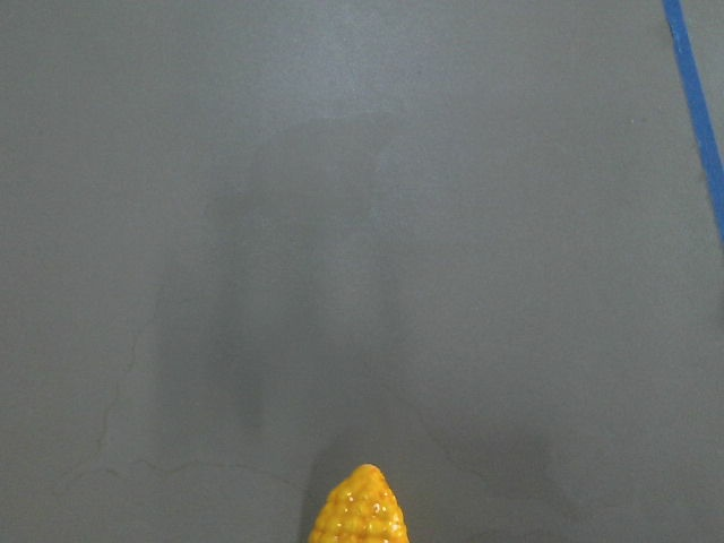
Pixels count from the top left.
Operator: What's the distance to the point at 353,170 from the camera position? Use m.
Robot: 0.256 meters
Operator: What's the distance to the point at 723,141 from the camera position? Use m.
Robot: 0.271 meters
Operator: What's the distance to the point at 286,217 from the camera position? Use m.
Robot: 0.248 meters
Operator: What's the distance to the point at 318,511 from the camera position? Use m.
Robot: 0.211 meters
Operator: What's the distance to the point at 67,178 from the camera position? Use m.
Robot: 0.248 meters
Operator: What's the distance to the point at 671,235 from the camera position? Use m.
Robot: 0.255 meters
